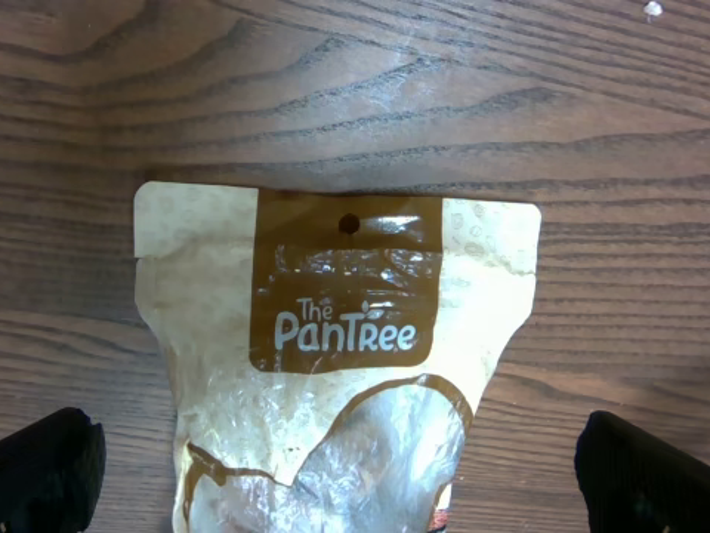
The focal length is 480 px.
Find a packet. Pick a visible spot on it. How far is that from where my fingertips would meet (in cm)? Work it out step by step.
Where the fingertips would meet: at (320, 437), depth: about 9.5 cm
Packet: at (333, 305), depth: about 17.3 cm
Forward = object depth - fingertip depth = 17.3 - 9.5 = 7.8 cm
Right of the fingertips: about 0.4 cm
Down from the fingertips: about -2.0 cm
Straight-line distance = sqrt(forward^2 + right^2 + down^2) = sqrt(7.8^2 + 0.4^2 + (-2.0)^2) = 8.1 cm
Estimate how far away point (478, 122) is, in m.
0.18
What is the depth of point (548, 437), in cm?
24.4
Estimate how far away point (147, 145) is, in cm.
17.5
